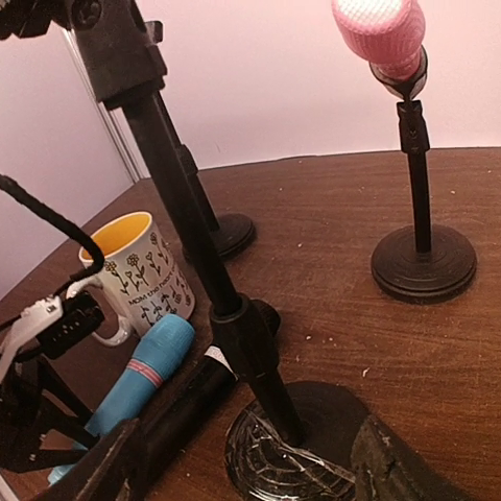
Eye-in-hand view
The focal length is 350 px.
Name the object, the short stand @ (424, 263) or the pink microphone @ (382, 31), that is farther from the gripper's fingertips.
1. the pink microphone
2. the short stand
2

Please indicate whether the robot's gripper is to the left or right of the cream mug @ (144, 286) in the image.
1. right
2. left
1

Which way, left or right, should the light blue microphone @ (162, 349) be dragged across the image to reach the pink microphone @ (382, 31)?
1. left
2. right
2

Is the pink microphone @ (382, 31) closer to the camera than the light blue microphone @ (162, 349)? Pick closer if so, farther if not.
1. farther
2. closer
2

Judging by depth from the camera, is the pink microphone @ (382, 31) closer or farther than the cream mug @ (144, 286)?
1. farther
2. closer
2

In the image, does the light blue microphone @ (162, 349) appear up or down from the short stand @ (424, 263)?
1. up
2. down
2

